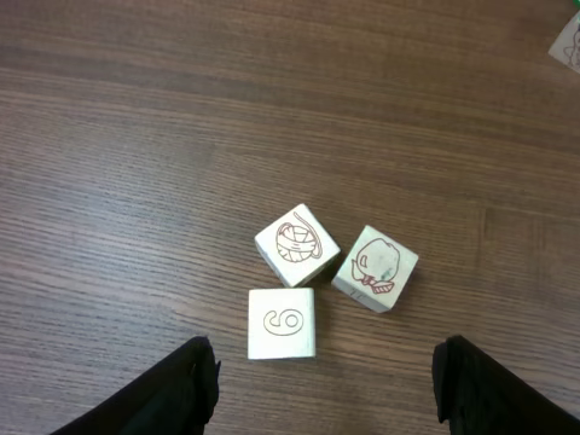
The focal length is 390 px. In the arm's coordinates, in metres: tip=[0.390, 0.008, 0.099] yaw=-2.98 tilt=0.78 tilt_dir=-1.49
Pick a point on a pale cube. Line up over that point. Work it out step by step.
Pale cube: pixel (280, 307)
Going straight down, the gripper lands at: (314, 352)
Error right in the image ≈ -0.015 m
Error up in the image ≈ 0.019 m
Image right, in the arm's axes = (cos(yaw), sin(yaw)) = (cos(-2.98), sin(-2.98)) = (-0.987, -0.161)
Image up, in the arm's axes = (-sin(yaw), cos(yaw)) = (0.161, -0.987)
Move = error right × image right + error up × image up = -0.015 × (-0.987, -0.161) + 0.019 × (0.161, -0.987) = (0.018, -0.016) m
New position = tip + move = (0.390, 0.008) + (0.018, -0.016) = (0.408, -0.008) m
Distance to move = √(0.018² + (-0.016)²) = 0.024 m
Lined up before moving (within 0.02 m)? 0.024 ≥ 0.02, so no
